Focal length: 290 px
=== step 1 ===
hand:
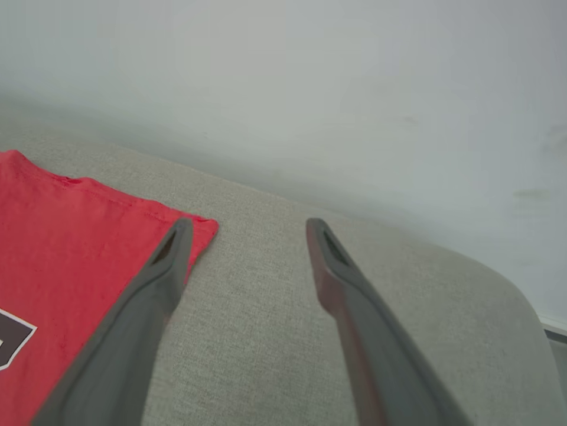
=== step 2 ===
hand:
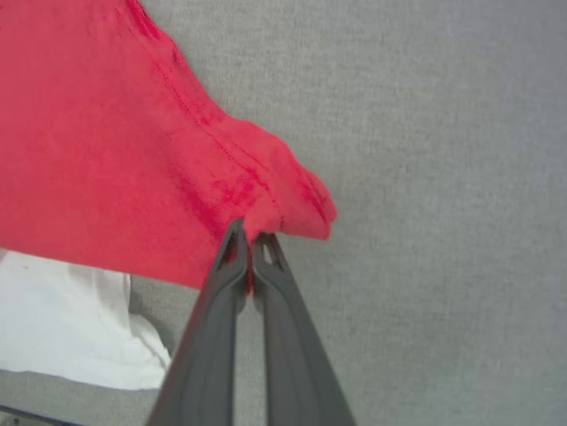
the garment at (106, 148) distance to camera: 15 cm
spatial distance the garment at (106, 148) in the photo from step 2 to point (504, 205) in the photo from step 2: 23 cm
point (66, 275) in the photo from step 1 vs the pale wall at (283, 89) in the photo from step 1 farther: the pale wall at (283, 89) in the photo from step 1
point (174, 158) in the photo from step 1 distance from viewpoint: 51 cm
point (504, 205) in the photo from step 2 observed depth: 17 cm
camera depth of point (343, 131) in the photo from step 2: 17 cm
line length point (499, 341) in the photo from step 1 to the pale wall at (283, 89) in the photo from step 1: 37 cm
